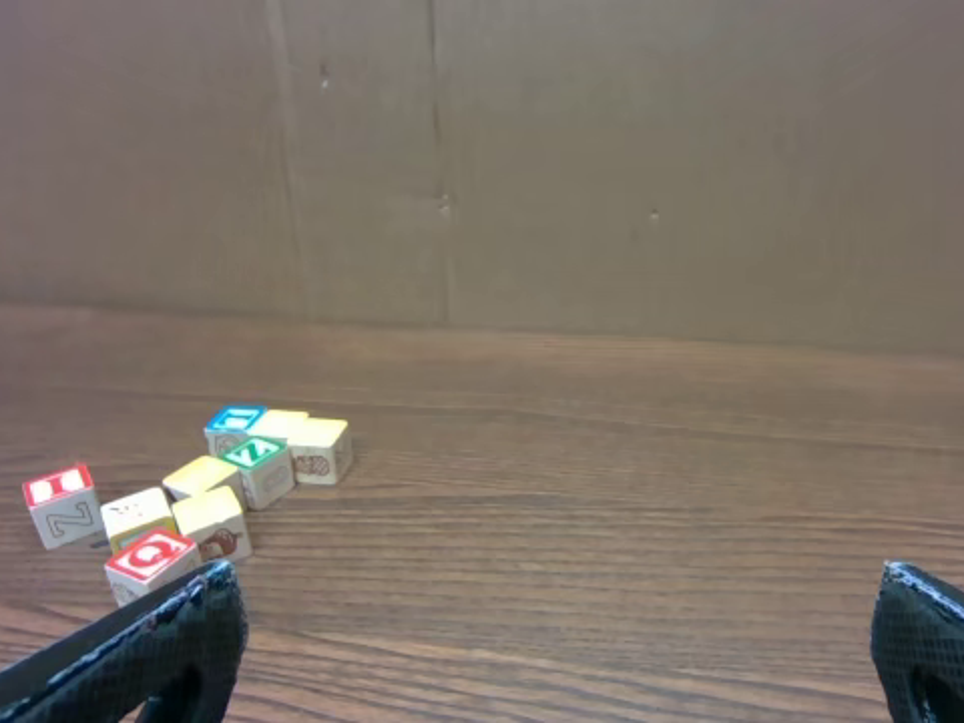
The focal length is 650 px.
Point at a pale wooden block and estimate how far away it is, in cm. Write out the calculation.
Location: (63, 503)
Edge pixels: (53, 475), (76, 539)
Apparent size = √((76 − 53)² + (539 − 475)²) = 68 px
Real size ≈ 3.9 cm
Distance = focal length × real size ÷ apparent size = 650 × 3.9 ÷ 68 = 37.3 cm
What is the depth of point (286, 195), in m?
0.617
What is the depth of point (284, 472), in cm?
40.4
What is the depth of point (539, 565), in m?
0.357
